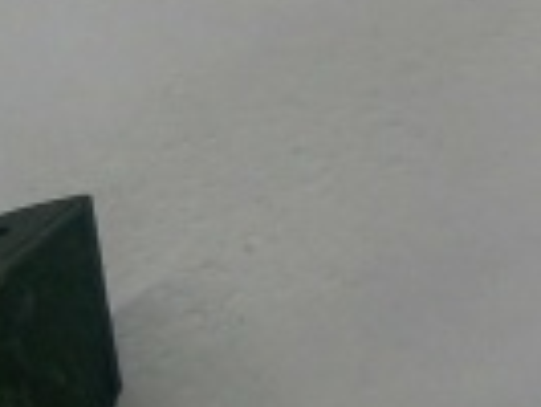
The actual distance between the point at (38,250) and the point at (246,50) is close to 0.05 m.
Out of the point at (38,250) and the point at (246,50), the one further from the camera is the point at (246,50).
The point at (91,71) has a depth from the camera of 0.13 m.
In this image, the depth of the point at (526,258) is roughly 0.10 m.
